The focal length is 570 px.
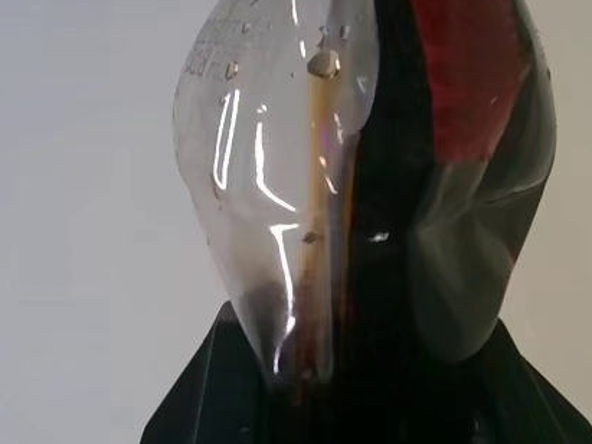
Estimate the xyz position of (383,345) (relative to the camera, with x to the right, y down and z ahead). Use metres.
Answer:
(0.010, 0.014, 0.062)

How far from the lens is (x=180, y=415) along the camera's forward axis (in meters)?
0.063

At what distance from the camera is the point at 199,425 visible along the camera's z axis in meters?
0.060

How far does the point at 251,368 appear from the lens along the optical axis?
0.219ft

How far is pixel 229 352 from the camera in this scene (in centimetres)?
6.9

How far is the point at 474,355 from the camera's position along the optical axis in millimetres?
69

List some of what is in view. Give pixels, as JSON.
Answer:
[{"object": "red label", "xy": [457, 72]}]

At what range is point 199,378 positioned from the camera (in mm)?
66

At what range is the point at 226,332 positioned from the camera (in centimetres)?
7.2

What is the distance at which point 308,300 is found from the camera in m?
0.061
